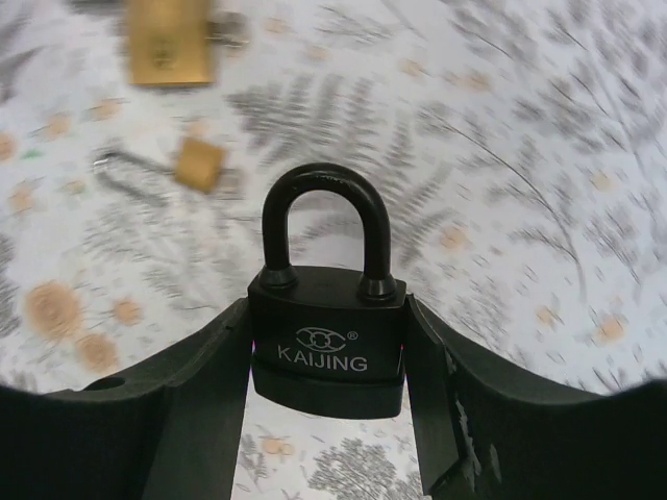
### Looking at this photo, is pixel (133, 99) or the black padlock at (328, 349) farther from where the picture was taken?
pixel (133, 99)

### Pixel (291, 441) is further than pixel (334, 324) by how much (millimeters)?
151

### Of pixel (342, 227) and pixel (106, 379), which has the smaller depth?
pixel (106, 379)

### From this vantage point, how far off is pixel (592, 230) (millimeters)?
252

